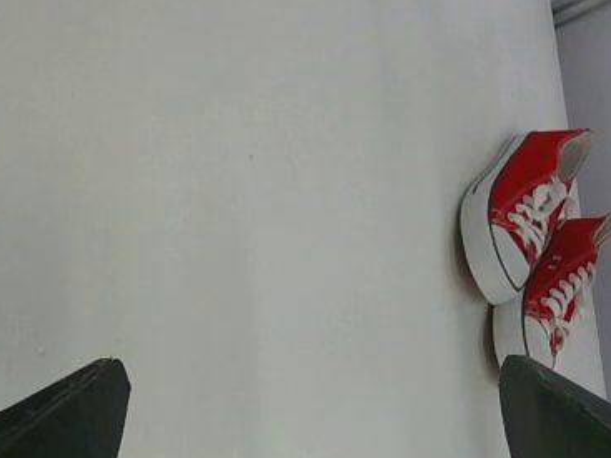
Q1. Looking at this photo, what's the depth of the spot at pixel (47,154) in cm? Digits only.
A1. 32.4

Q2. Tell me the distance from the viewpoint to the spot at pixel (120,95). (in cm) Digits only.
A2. 36.5

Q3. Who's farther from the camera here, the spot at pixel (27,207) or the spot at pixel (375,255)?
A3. spot at pixel (375,255)

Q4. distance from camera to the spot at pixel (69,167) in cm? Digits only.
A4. 33.2

